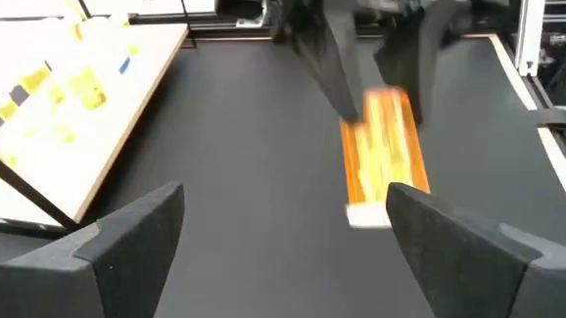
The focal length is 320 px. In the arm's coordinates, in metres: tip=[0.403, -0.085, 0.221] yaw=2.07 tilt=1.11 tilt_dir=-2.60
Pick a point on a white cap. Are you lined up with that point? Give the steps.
White cap: at (366, 214)
Spot straight below the gripper: below the image
Gap right in the image ≈ 0.043 m
Gap up in the image ≈ 0.026 m
Image right, in the arm's axes = (cos(yaw), sin(yaw)) = (cos(2.07), sin(2.07)) = (-0.479, 0.878)
Image up, in the arm's axes = (-sin(yaw), cos(yaw)) = (-0.878, -0.479)
Move = gap right · image right + gap up · image up = 0.043 · (-0.479, 0.878) + 0.026 · (-0.878, -0.479) = (-0.043, 0.025) m
Target = tip + move = (0.403, -0.085) + (-0.043, 0.025) = (0.360, -0.060) m
Distance to move = √((-0.043)² + 0.025²) = 0.050 m
Lined up (within 0.02 m)? 0.050 ≥ 0.02, so no
